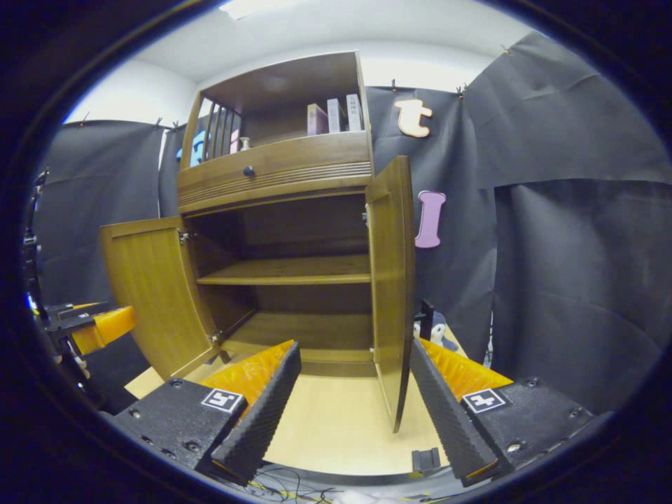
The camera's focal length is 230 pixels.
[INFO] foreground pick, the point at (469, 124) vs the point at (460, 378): the point at (460, 378)
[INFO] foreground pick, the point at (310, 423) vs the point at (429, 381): the point at (429, 381)
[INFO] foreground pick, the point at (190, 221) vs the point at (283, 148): the point at (283, 148)
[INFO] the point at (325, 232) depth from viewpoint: 0.82 m
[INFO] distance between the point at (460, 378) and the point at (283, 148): 0.55 m
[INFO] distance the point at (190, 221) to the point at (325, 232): 0.46 m
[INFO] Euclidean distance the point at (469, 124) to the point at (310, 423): 1.60 m
